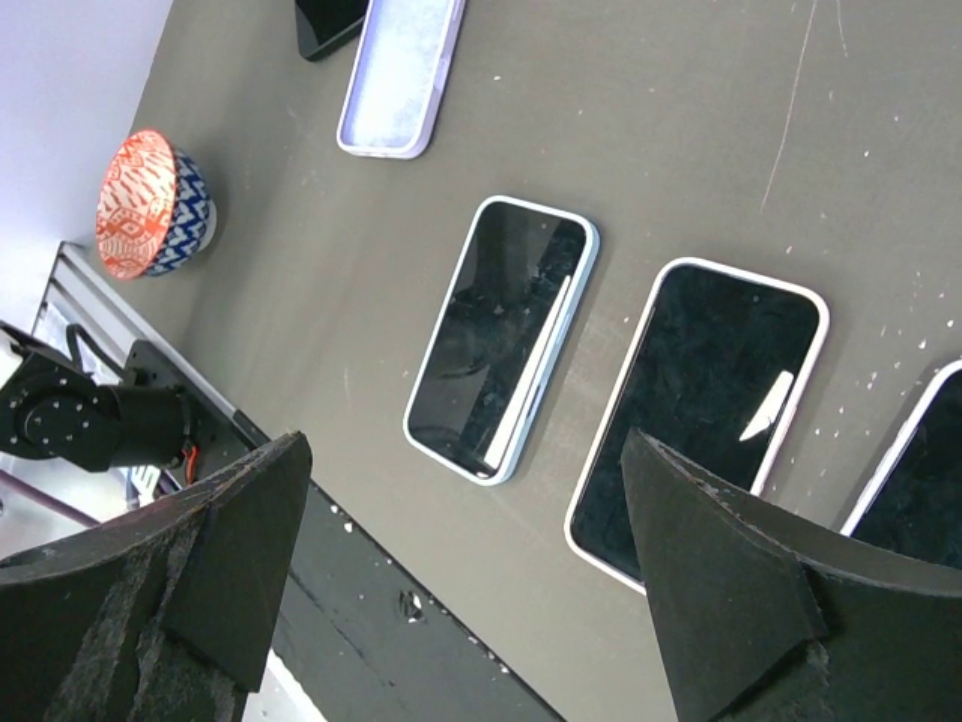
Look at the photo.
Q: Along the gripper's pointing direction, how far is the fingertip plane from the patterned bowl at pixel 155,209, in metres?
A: About 0.311 m
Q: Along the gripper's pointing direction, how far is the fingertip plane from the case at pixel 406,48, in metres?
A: About 0.327 m
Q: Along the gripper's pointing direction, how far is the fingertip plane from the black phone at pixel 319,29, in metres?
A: About 0.379 m
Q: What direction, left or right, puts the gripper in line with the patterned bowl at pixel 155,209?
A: Left
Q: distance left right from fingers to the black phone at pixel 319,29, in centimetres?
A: Left by 11.2 cm
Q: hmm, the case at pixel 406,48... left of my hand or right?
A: Left
